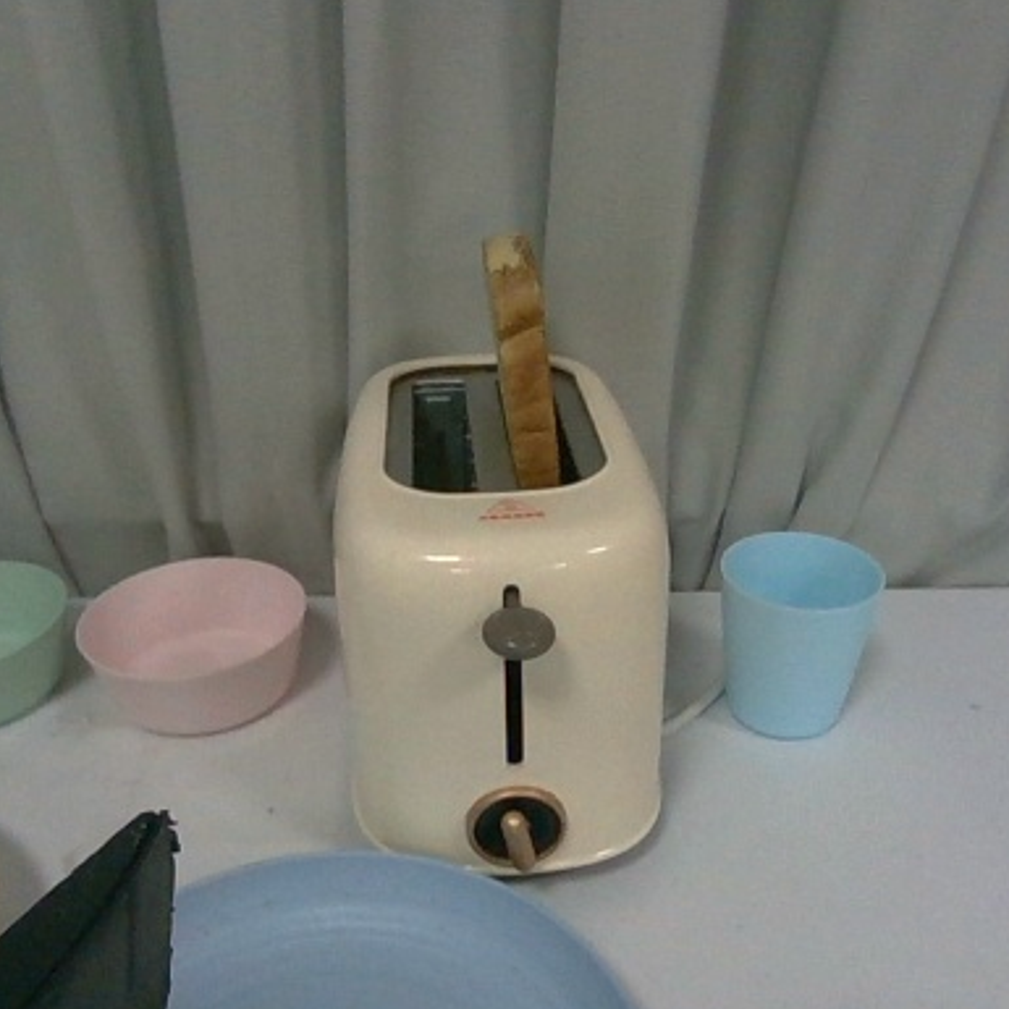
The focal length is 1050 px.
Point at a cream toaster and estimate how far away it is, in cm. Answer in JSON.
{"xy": [504, 609], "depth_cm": 35.2}
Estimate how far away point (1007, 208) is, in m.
0.495
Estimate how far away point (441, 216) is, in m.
0.504
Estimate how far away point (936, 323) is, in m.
0.526
